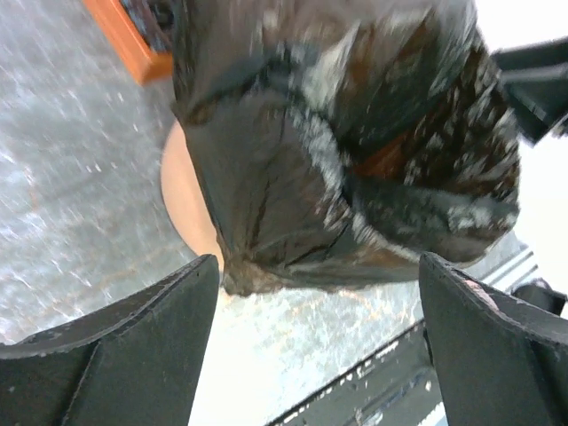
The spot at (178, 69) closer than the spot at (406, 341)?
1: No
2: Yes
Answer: 2
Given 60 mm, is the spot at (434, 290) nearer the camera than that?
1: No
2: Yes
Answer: 1
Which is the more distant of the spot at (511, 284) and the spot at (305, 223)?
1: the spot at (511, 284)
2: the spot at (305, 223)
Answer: 1
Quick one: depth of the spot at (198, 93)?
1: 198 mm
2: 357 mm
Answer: 1
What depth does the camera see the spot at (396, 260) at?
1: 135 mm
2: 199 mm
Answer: 2
